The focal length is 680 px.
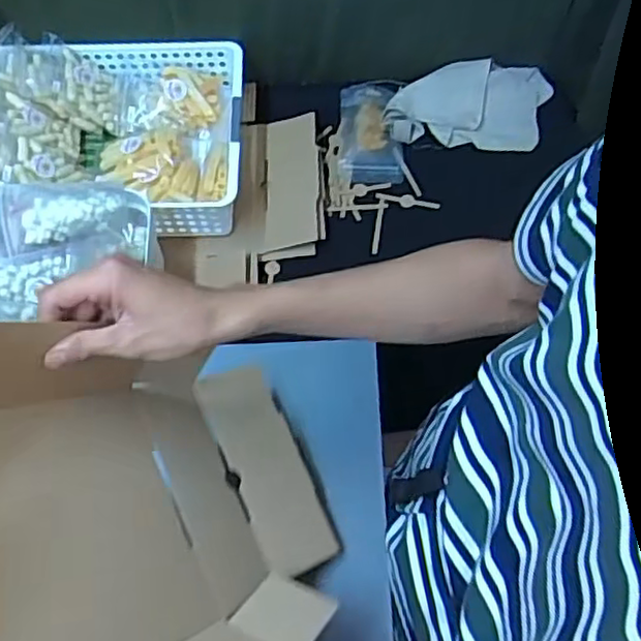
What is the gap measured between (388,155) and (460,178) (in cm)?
10.2

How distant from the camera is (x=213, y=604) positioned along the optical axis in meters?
0.542

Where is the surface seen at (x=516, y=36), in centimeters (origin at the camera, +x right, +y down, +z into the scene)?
(27.3, -39.5, 95.0)

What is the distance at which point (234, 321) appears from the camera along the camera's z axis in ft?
1.620

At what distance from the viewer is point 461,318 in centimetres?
54.3

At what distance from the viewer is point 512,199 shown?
0.901 meters

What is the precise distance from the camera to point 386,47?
0.989 meters

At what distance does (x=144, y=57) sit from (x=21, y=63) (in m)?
0.155

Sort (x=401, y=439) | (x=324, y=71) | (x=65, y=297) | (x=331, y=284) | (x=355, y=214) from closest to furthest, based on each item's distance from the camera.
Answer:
(x=65, y=297)
(x=331, y=284)
(x=355, y=214)
(x=324, y=71)
(x=401, y=439)

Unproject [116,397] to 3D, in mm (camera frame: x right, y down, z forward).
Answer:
(-171, 64, 571)

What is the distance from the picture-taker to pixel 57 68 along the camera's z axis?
89.2cm

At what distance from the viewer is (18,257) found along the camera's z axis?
2.337ft

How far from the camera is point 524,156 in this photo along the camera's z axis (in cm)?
92.7

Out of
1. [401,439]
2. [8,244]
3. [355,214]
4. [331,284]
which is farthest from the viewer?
[401,439]

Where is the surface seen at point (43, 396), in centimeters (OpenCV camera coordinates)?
(-20.7, 5.7, 50.9)

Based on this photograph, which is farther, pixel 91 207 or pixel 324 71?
pixel 324 71

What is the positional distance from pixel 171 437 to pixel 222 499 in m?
0.073

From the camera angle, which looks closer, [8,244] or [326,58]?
[8,244]

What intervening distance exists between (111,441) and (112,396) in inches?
1.67

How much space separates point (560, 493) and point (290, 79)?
0.771m

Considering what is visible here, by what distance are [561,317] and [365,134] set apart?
24.50 inches

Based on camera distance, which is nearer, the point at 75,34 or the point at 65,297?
the point at 65,297

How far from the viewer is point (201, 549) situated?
0.561 m
